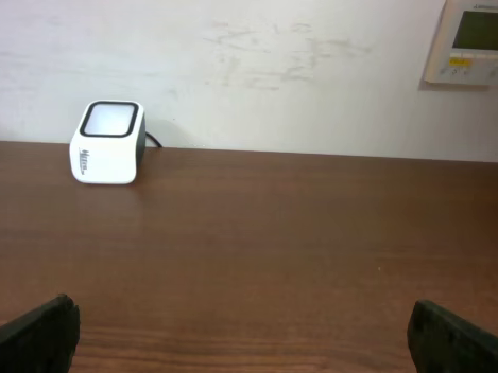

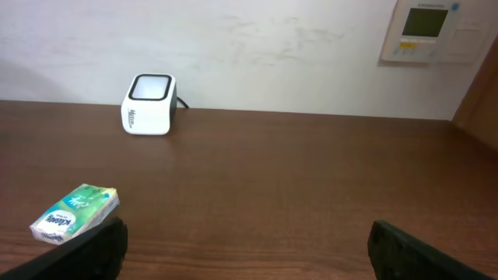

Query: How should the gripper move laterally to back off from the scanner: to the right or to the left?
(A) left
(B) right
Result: (B) right
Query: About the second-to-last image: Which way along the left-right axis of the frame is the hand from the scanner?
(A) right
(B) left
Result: (A) right
